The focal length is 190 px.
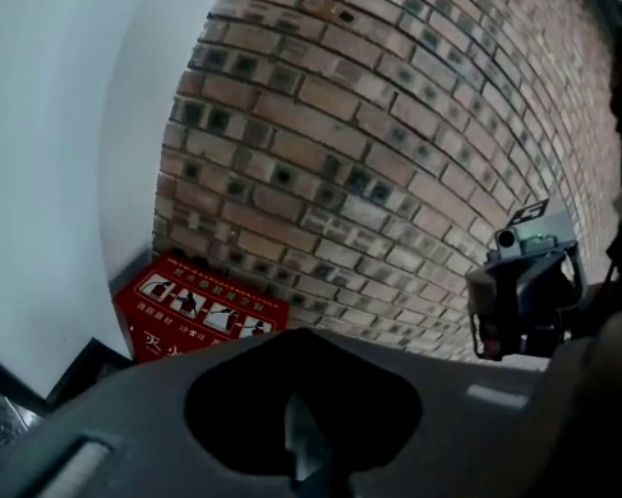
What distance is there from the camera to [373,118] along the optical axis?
328 millimetres

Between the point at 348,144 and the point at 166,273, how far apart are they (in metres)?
0.495

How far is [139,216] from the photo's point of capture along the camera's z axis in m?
0.355

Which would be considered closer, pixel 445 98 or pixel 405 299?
pixel 445 98

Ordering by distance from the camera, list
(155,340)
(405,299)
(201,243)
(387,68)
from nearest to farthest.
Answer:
(387,68), (155,340), (201,243), (405,299)

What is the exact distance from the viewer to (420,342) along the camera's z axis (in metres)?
0.710

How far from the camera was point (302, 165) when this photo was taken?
1.211 feet

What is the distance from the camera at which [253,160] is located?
0.360 meters

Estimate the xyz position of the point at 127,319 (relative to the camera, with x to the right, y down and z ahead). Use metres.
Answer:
(-0.397, 0.163, 0.308)

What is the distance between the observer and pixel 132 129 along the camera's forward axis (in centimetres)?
22.7

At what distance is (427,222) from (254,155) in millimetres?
431

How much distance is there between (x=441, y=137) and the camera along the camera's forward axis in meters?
0.345

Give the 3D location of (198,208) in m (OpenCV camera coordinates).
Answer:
(-0.264, -0.093, 0.406)

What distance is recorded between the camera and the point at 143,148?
278 millimetres

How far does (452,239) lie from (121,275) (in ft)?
2.821

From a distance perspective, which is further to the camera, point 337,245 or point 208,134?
point 337,245

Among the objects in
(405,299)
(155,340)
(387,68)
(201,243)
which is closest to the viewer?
(387,68)

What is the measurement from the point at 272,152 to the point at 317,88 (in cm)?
15.2

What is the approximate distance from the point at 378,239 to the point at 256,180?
0.315 meters

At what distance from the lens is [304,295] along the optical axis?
0.542m

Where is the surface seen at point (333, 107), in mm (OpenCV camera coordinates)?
(48, -268, 317)

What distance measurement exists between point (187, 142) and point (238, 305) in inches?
15.11
